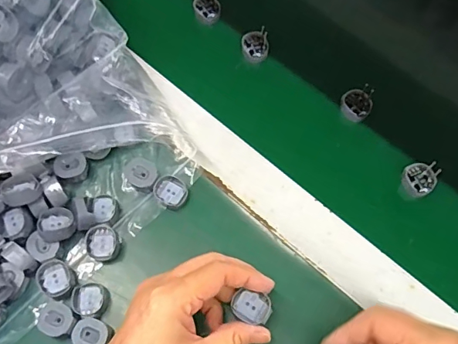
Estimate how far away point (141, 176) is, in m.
0.394
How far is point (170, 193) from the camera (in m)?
0.391
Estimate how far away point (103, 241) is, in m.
0.372
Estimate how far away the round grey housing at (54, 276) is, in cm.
36.6
